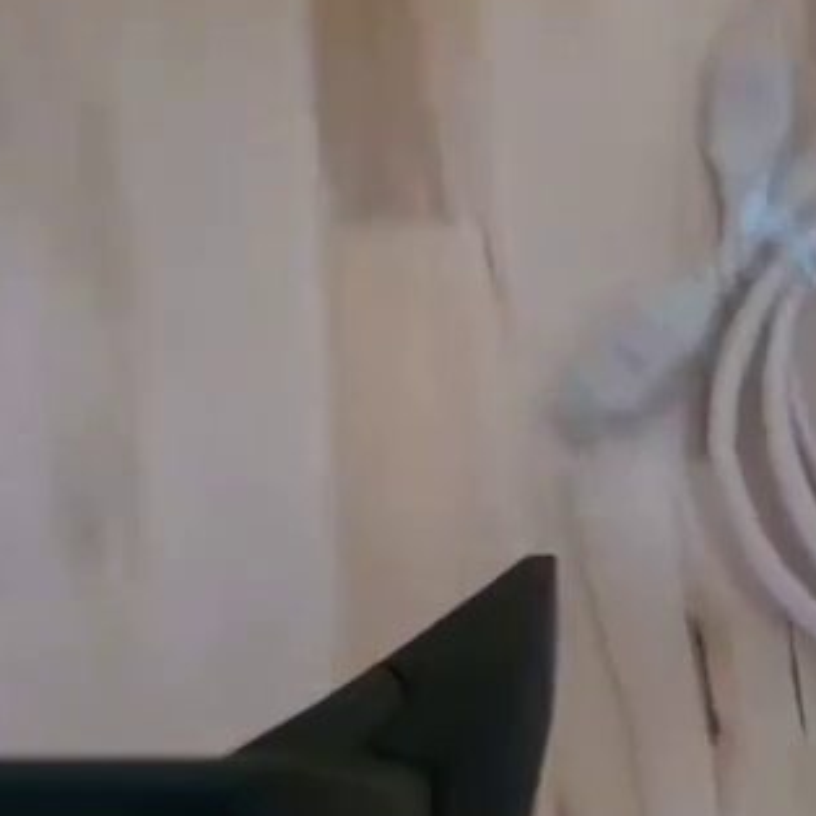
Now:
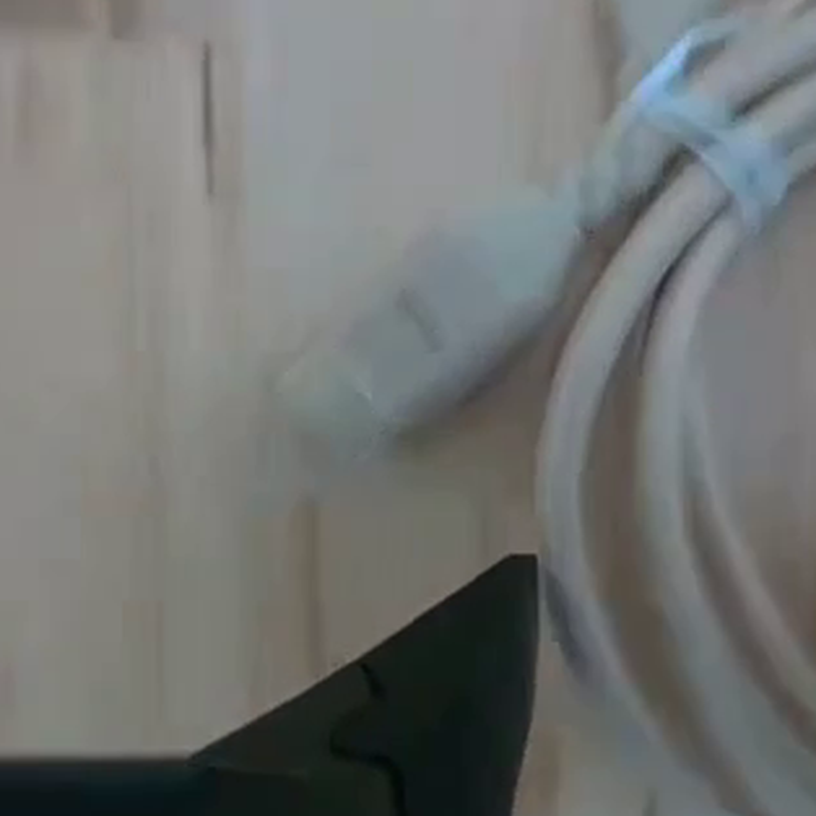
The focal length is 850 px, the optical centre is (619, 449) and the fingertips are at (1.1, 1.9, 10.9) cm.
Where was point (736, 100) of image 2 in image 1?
[799, 211]
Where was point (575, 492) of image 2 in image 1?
[732, 454]
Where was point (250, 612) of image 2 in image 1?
[542, 532]
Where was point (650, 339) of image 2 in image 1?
[764, 361]
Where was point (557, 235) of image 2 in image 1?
[704, 302]
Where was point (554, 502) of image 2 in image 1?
[720, 461]
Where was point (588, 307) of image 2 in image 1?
[725, 346]
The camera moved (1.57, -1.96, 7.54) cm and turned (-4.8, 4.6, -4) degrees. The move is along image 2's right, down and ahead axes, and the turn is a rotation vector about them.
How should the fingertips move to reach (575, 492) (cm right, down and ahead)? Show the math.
In image 1: (732, 454)
Lens distortion: small
With the camera's turn undone = (732, 454) rotated by (4.8, -4.6, 4) degrees = (665, 388)
Parallax in y = 388 - 492 = -104 px
Pixels from centre = 388 - 449 = -61 px
Depth = (focal length * move down - pixels from centre * move ahead) / parallax = (850 * (-1.96) - (-61) * 7.54) / (-104) = (-1666 - (-459.94)) / (-104) = -1206.06 / (-104) = 11.6 cm
Right of the camera = (x - centre x) * depth / focal length = (575 - 619) * 11.6 / 850 = -0.6 cm
Down from the camera = (y - centre y) * depth / focal length = (492 - 449) * 11.6 / 850 = 0.6 cm
From the fingertips = (right, down, depth) - fingertips = (-0.6, 0.6, 11.6) - (1.1, 1.9, 10.9) = (-1.7, -1.3, 0.7) cm
Between the fingers? maybe
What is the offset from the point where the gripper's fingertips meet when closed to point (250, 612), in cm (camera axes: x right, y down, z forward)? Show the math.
In image 1: (542, 532)
Lens distortion: small
With the camera's turn undone = (542, 532) rotated by (4.8, -4.6, 4) degrees = (470, 453)
Parallax in x = 470 - 250 = 220 px
Pixels from centre = 470 - 619 = -149 px
Depth = (focal length * move right - pixels from centre * move ahead) / parallax = (850 * 1.57 - (-149) * 7.54) / 220 = (1334.5 - (-1123.46)) / 220 = 2457.96 / 220 = 11.2 cm
Right of the camera = (x - centre x) * depth / focal length = (250 - 619) * 11.2 / 850 = -4.9 cm
Down from the camera = (y - centre y) * depth / focal length = (612 - 449) * 11.2 / 850 = 2.1 cm
From the fingertips = (right, down, depth) - fingertips = (-4.9, 2.1, 11.2) - (1.1, 1.9, 10.9) = (-6.0, 0.2, 0.3) cm
Between the fingers? no
